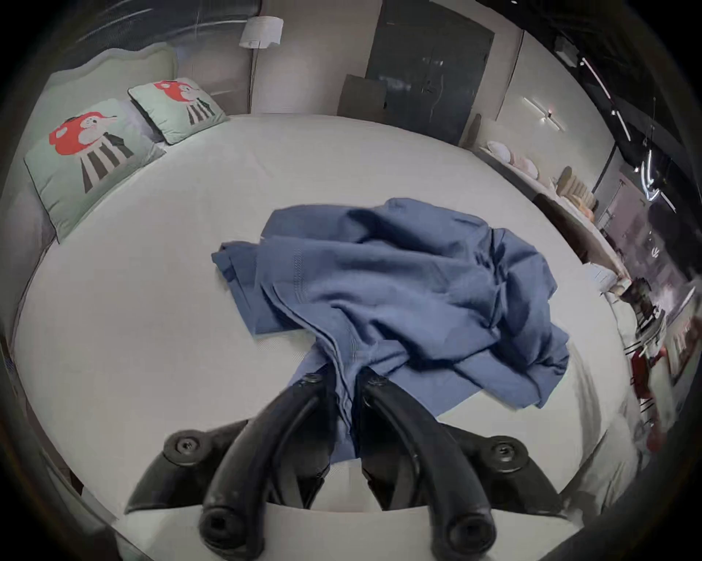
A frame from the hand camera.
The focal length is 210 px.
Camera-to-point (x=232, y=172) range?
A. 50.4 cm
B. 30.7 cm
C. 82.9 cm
B
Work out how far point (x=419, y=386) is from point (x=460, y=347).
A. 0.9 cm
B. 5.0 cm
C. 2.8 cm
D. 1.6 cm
B
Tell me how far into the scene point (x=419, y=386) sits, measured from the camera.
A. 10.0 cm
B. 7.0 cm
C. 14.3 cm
C
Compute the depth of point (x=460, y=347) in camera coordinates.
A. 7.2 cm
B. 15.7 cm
B
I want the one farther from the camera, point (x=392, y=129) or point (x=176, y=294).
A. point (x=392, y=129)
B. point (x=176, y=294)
A
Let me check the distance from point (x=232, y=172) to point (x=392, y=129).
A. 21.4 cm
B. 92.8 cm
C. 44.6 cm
B
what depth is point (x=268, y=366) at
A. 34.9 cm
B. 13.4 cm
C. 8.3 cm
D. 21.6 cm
B
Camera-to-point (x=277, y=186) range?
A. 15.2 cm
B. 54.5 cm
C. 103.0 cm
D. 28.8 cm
D
